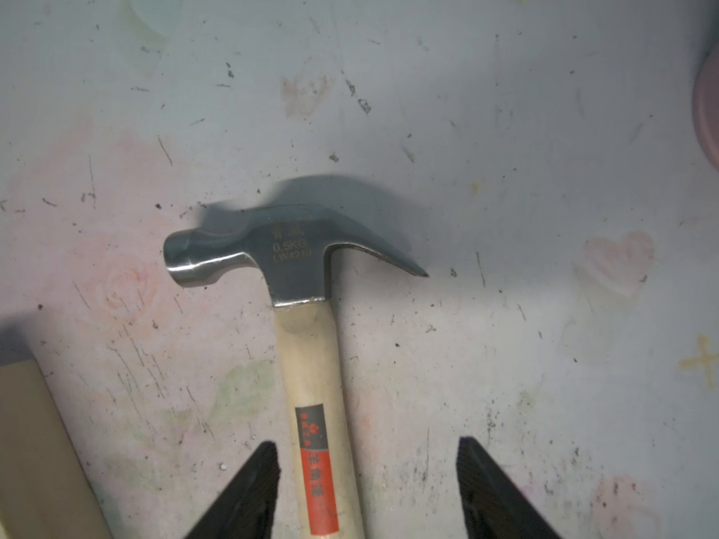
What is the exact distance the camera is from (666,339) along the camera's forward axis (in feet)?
0.537

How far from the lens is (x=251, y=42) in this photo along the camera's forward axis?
0.186 meters

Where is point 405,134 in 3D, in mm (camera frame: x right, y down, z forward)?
(27, -73, 178)

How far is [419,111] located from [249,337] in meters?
0.159

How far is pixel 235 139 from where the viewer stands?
0.185m

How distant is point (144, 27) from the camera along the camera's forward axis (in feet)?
0.628

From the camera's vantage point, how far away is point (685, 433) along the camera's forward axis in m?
0.161

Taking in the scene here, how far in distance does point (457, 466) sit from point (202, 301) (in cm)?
16.1

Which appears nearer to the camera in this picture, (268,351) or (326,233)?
(326,233)

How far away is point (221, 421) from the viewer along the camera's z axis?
18.1cm

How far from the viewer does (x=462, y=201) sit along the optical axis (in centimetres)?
17.4

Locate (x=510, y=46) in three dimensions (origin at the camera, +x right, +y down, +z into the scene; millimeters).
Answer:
(86, -118, 175)

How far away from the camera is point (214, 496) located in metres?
0.179

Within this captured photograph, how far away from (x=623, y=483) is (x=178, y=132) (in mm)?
320

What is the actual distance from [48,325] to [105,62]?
157mm

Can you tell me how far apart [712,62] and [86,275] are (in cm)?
37.3

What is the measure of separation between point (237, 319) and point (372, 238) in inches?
3.65

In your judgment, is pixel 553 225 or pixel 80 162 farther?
pixel 80 162

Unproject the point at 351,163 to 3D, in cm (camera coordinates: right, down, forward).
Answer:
(-0.5, -5.8, 18.0)

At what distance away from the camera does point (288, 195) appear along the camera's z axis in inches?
7.16

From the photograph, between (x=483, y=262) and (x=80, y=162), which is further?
(x=80, y=162)
